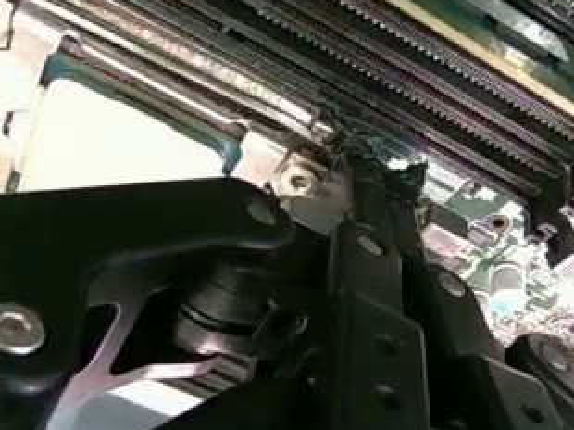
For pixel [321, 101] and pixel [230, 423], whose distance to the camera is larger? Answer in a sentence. Pixel [321, 101] sits farther back.
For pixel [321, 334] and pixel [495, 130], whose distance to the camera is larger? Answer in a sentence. Pixel [495, 130] sits farther back.
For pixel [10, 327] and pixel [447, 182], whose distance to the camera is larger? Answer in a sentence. Pixel [447, 182] sits farther back.
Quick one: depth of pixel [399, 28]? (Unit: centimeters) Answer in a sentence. It's about 13.3 cm away.
